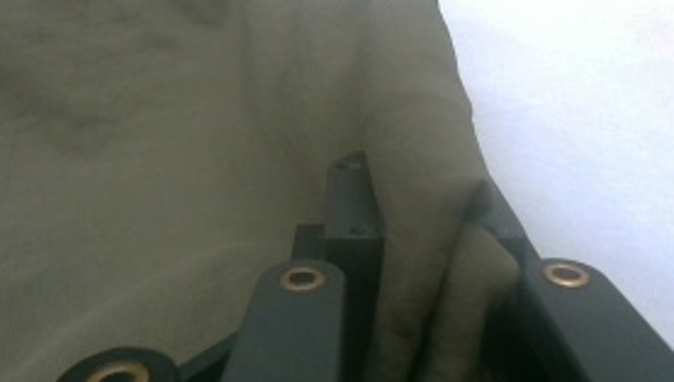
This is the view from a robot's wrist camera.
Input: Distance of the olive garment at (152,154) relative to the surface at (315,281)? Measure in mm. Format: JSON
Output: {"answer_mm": 129}
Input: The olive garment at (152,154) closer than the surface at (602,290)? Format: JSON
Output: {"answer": false}
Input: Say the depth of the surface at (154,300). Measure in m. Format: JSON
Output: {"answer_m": 0.140}
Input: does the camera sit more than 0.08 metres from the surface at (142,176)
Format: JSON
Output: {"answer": true}
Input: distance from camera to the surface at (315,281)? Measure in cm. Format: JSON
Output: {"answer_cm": 7.4}
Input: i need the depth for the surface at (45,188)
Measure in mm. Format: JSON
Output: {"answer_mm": 182}
